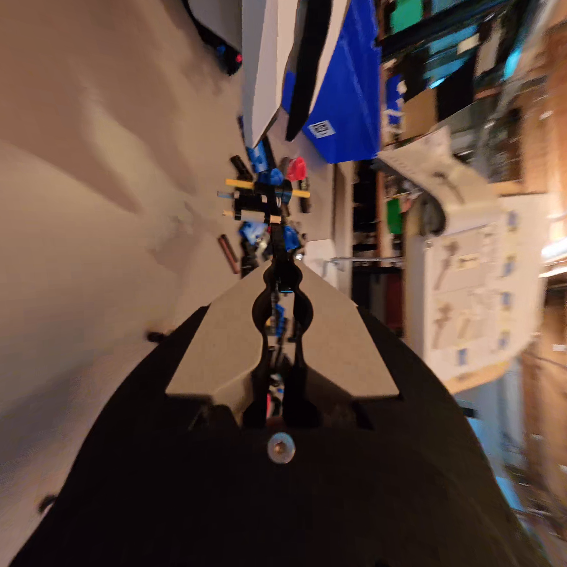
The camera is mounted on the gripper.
1. Which sits in front relative to the camera, the instruction booklet at (466, 276) or the partly built lego assembly at (260, 202)?
the partly built lego assembly
2. Estimate depth: the point at (227, 259). [millimetres]
approx. 237 millimeters
3. How far is the point at (427, 309) from me, looking through this camera (millimetres)?
approx. 340 millimeters
4. How far is the point at (366, 331) from where the picture was taken (millimetres)?
approx. 83 millimeters
5. What depth would a depth sensor at the camera report for the point at (558, 231) (millimetres)?
approx. 4174 millimeters
6. Which is the closer of the two, the point at (317, 401) or the point at (107, 100)?
the point at (317, 401)
7. Please determine how far apart the instruction booklet at (466, 276) and the partly built lego assembly at (260, 202) are. [millimetres]
approx. 363 millimeters
8. i need the depth for the point at (488, 326)
[millimetres]
approx. 405 millimeters
